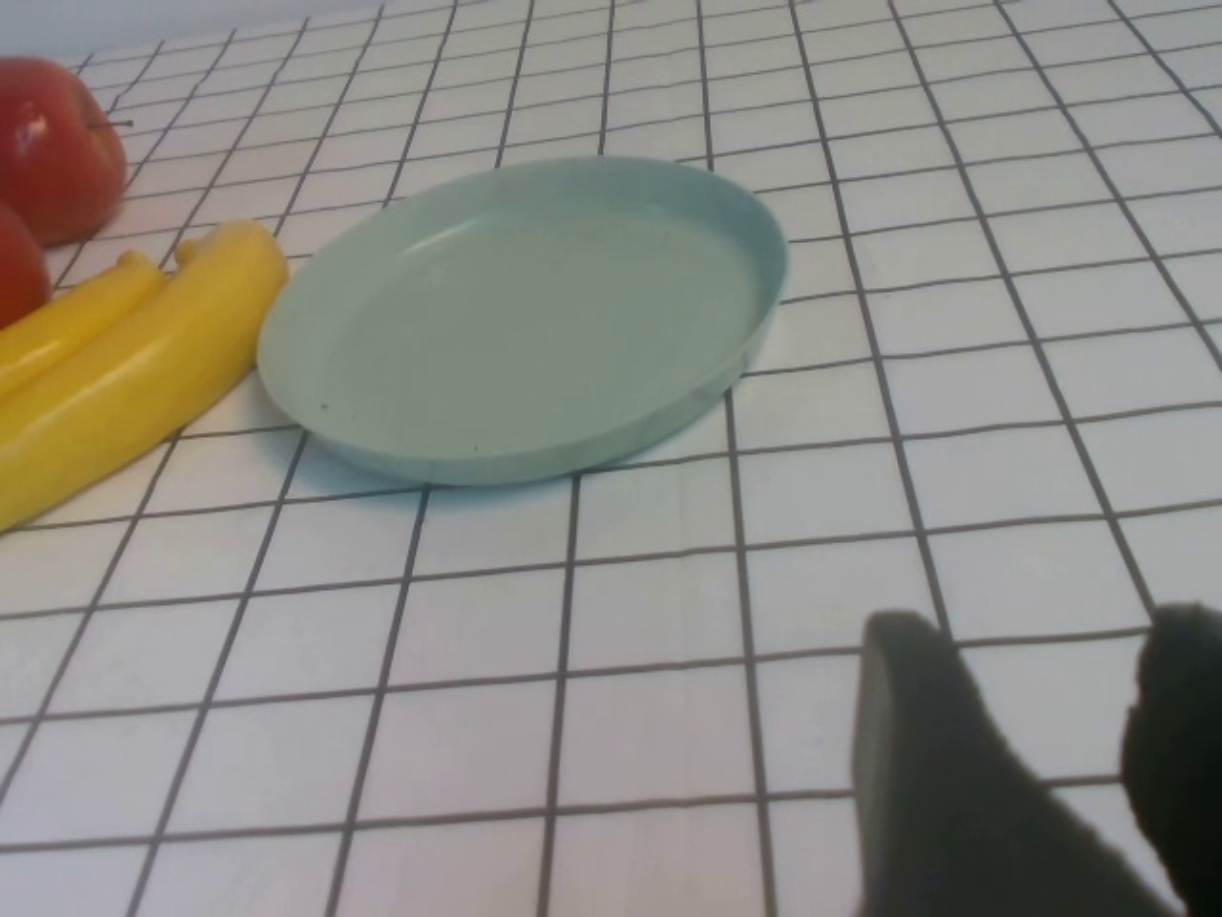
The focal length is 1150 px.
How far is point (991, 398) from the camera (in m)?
0.362
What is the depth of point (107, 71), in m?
0.752
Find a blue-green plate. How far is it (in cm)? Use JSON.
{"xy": [526, 316], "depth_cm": 43.9}
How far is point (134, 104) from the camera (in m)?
0.699
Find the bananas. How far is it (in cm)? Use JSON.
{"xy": [134, 365], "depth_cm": 40.1}
